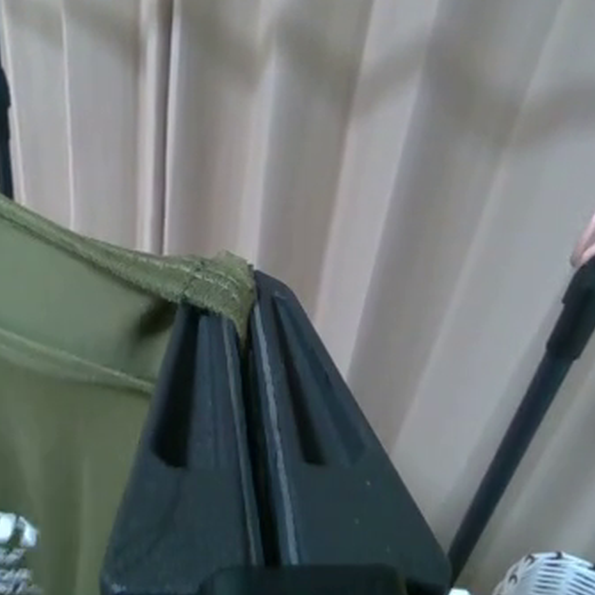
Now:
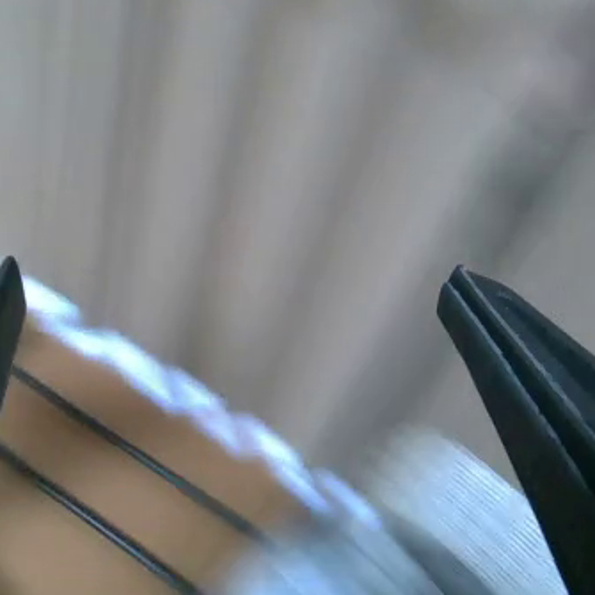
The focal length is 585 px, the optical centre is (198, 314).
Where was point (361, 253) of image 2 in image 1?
[430, 339]
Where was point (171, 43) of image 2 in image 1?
[215, 158]
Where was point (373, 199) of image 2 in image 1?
[436, 286]
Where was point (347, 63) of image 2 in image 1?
[390, 159]
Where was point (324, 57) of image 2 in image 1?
[366, 156]
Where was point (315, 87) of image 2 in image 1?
[361, 185]
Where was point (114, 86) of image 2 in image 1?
[165, 200]
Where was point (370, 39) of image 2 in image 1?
[410, 136]
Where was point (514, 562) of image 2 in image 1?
out of view
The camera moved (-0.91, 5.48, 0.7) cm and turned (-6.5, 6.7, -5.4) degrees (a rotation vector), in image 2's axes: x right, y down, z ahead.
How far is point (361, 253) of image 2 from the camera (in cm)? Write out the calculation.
Same point in image 1: (430, 339)
Lens distortion: small
Without the rotation = (430, 339) rotated by (6.5, -6.7, 5.4) degrees = (354, 291)
Parallax in y = 291 - 253 = 38 px
Pixels from centre = 291 - 314 = -23 px
Depth = (focal length * move down - pixels from centre * move ahead) / parallax = (585 * 5.48 - (-23) * 0.7) / 38 = (3205.8 - (-16.1)) / 38 = 3221.9 / 38 = 84.8 cm
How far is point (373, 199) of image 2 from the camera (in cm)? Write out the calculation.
Same point in image 1: (436, 286)
Lens distortion: small
Without the rotation = (436, 286) rotated by (6.5, -6.7, 5.4) degrees = (366, 240)
Parallax in y = 240 - 199 = 41 px
Pixels from centre = 240 - 314 = -74 px
Depth = (focal length * move down - pixels from centre * move ahead) / parallax = (585 * 5.48 - (-74) * 0.7) / 41 = (3205.8 - (-51.8)) / 41 = 3257.6 / 41 = 79.5 cm
